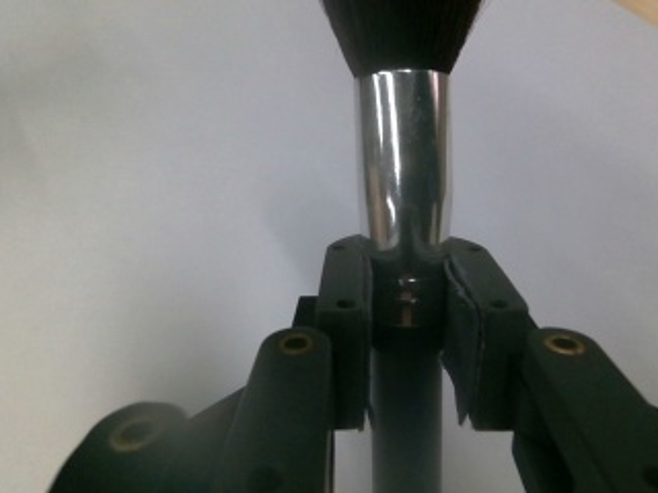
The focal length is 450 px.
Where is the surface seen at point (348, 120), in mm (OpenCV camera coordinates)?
(11, -68, 240)

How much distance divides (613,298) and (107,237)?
0.232m

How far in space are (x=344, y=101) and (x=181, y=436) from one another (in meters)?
0.218

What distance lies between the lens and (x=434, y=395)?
8.4 centimetres

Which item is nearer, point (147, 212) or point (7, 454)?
point (7, 454)

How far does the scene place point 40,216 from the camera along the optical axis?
0.244 metres

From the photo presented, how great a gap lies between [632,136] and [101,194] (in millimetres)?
270

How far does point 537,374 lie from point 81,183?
255 millimetres

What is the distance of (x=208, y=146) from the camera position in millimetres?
248

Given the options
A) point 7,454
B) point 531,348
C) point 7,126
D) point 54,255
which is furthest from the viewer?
point 7,126

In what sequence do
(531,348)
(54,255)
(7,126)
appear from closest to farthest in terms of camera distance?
(531,348), (54,255), (7,126)

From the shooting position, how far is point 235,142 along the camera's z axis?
24.5 centimetres

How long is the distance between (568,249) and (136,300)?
0.192 metres

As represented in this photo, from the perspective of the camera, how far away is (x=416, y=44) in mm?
69

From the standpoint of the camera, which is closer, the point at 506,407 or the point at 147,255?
the point at 506,407

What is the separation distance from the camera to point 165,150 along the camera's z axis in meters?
0.251

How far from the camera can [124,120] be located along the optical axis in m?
0.269

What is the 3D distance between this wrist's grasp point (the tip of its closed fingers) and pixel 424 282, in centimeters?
3.2

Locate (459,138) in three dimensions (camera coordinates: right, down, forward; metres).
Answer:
(0.066, -0.055, 0.221)

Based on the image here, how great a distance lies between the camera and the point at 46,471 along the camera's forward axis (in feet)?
0.588

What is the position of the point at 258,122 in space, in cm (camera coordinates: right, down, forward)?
(-3.9, -6.9, 25.0)

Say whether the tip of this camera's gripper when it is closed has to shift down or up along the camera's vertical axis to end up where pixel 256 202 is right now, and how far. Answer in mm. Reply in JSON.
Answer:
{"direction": "up", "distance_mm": 28}

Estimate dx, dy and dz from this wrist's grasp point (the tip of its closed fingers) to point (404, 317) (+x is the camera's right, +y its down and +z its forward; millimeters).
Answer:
(-4, 7, -30)

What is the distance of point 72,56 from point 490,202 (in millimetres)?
287

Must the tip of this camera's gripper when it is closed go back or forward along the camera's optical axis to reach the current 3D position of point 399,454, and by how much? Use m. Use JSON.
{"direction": "back", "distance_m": 0.028}

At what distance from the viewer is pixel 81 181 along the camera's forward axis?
0.251 metres

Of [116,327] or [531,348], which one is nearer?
[531,348]
